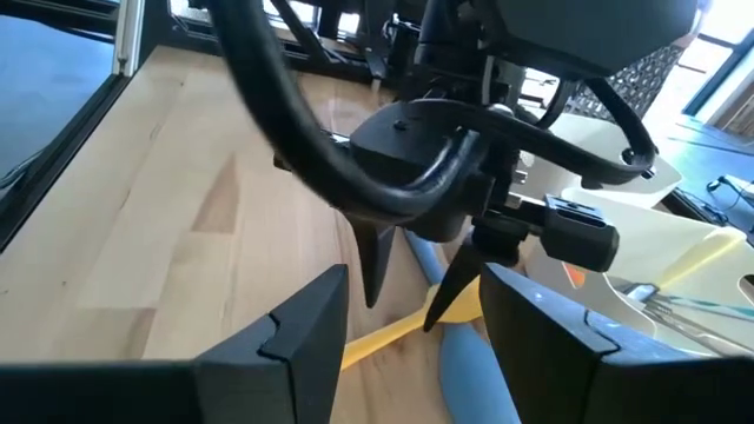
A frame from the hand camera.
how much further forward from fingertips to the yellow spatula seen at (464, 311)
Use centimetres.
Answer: 14.2 cm
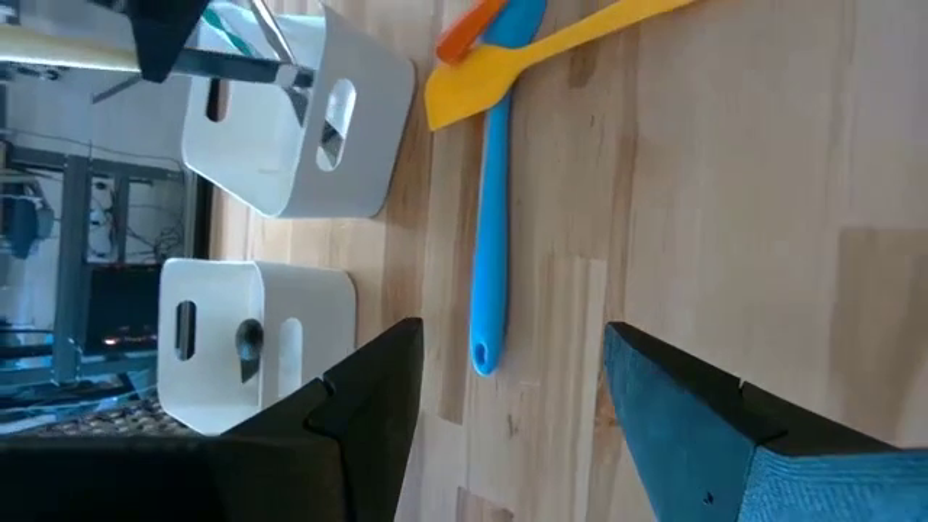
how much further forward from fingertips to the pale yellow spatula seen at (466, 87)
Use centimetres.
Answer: 20.3 cm
